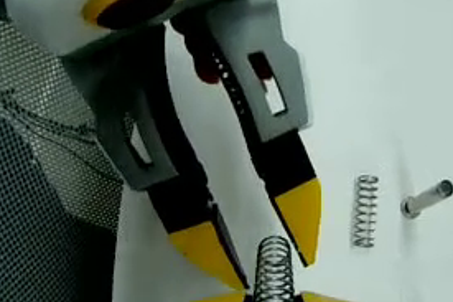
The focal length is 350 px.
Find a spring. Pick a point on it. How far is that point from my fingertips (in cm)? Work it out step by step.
Where the fingertips would meet: pixel (285, 289), depth: about 12.5 cm
Spring: pixel (364, 192), depth: about 25.3 cm
Forward = object depth - fingertip depth = 25.3 - 12.5 = 12.8 cm
Right of the fingertips: about 6.4 cm
Down from the fingertips: about -1.5 cm
Straight-line distance = sqrt(forward^2 + right^2 + down^2) = sqrt(12.8^2 + 6.4^2 + (-1.5)^2) = 14.4 cm
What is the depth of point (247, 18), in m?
0.126
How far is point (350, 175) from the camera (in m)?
0.261
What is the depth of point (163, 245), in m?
0.233
